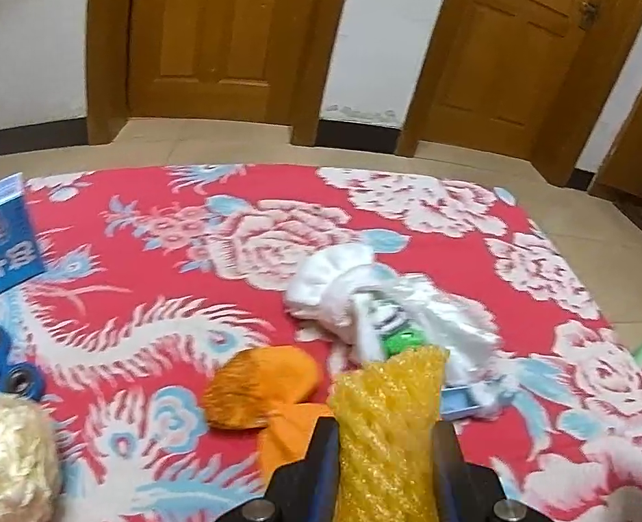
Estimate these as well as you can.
sensor-to-red cloth at x=136, y=309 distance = 24.1 centimeters
the spot at x=518, y=9 / the red cloth at x=136, y=309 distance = 205.1 centimeters
the spot at x=486, y=196 depth estimate = 42.5 centimeters
